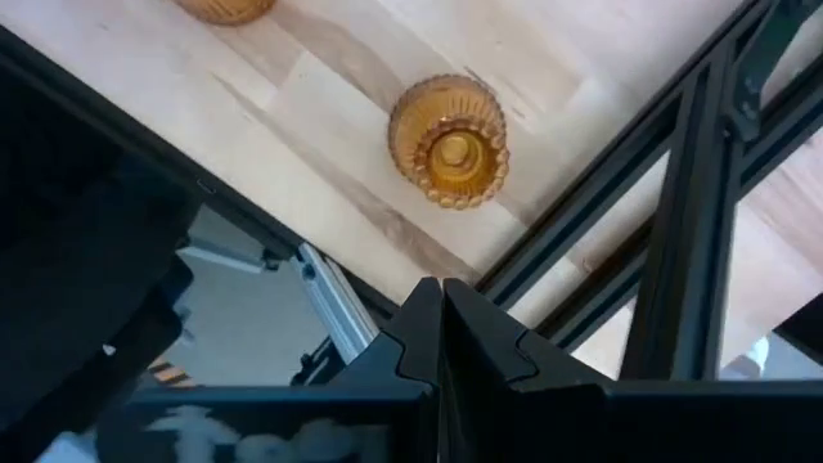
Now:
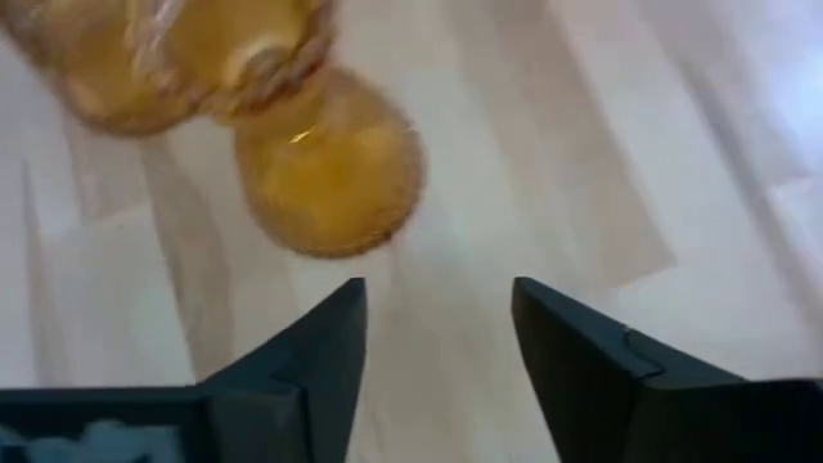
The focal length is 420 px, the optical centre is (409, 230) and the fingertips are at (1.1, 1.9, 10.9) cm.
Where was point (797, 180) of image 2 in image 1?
out of view
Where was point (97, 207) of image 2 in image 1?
[277, 73]
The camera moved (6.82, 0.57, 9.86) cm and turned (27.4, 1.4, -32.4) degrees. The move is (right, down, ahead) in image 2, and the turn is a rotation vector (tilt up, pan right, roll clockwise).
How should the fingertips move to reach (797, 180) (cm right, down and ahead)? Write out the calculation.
Same point in image 1: out of view, so can't triangulate
Depth by eye ≈ 15.3 cm
Right of the camera ≈ 14.4 cm
Down from the camera ≈ -1.8 cm
From the fingertips = (right, down, depth) - fingertips = (14.4, -1.8, 15.3) - (1.1, 1.9, 10.9) = (13.3, -3.7, 4.4) cm
Is that point where the fingertips would close? no
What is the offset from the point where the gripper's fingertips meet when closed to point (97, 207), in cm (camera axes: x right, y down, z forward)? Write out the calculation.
Same point in image 1: (277, 73)
Lens distortion: small
Corrected for the turn = (277, 73) rotated by (-27.4, -1.4, 32.4) degrees = (321, 226)
Shift in x = 321 - 97 = 224 px
Pixels from centre = 321 - 409 = -88 px
Depth = (focal length × move right - pixels from centre × move ahead) / shift = (420 × 6.82 - (-88) × 9.86) / 224 = (2864.4 - (-867.68)) / 224 = 3732.08 / 224 = 16.7 cm
Right of the camera ≈ -12.6 cm
Down from the camera ≈ -0.9 cm
From the fingertips = (right, down, depth) - fingertips = (-12.6, -0.9, 16.7) - (1.1, 1.9, 10.9) = (-13.7, -2.8, 5.8) cm
Is that point where the fingertips would close? no
